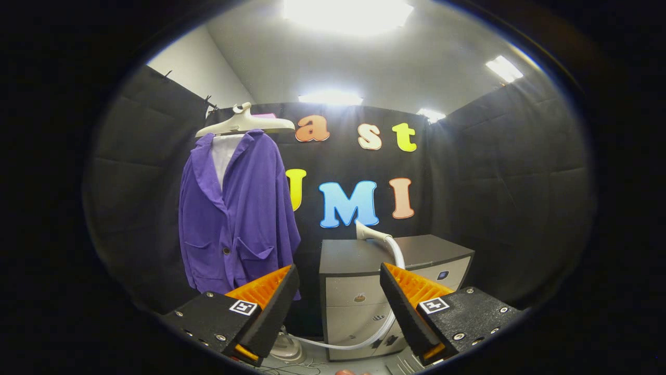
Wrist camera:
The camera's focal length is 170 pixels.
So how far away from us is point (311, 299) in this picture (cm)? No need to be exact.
84 cm
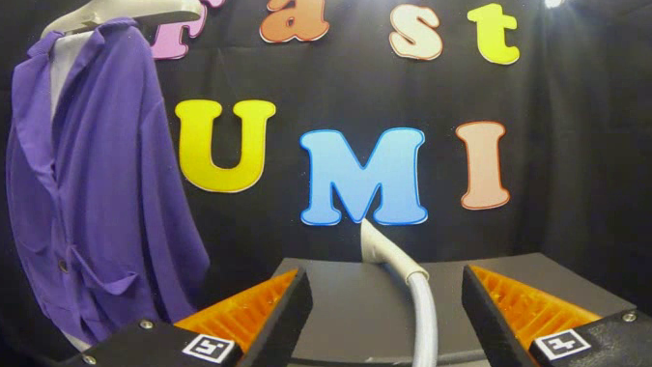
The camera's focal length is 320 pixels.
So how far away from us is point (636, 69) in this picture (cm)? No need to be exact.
44 cm
